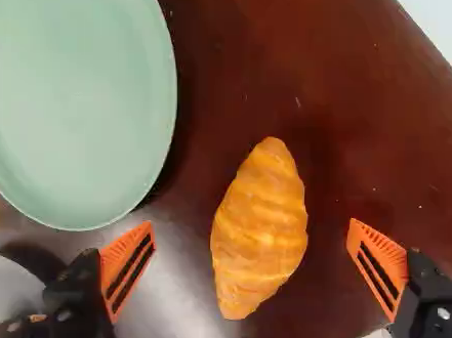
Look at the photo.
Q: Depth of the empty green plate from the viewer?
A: 0.214 m
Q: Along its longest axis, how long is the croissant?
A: 0.118 m
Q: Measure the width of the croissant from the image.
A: 0.066 m
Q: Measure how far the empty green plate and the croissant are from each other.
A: 0.217 m
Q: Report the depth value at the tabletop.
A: 0.163 m
